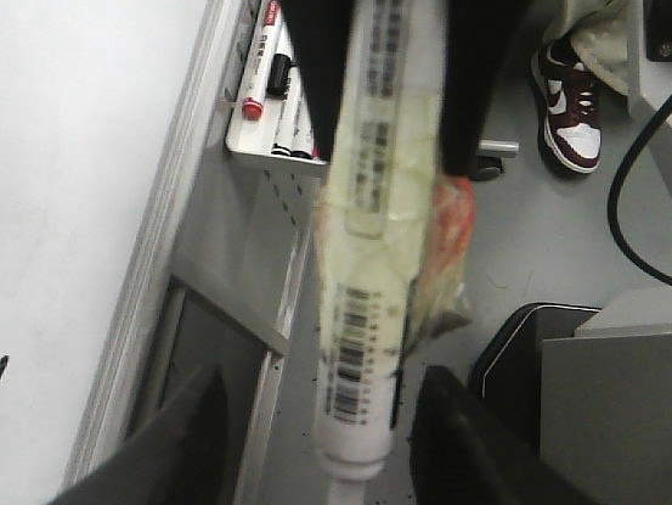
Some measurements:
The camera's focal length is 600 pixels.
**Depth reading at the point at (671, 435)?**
0.561 m

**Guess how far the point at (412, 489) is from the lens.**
1.002 m

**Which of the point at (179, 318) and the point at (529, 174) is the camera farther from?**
the point at (529, 174)

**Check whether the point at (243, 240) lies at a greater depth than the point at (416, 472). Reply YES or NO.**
YES

